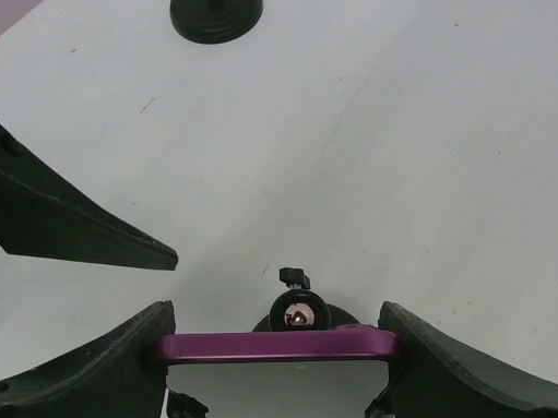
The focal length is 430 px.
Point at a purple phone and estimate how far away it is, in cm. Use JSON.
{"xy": [275, 347], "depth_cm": 11.1}
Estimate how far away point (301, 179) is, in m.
0.422
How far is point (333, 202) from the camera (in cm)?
41.0
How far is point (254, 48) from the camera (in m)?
0.493
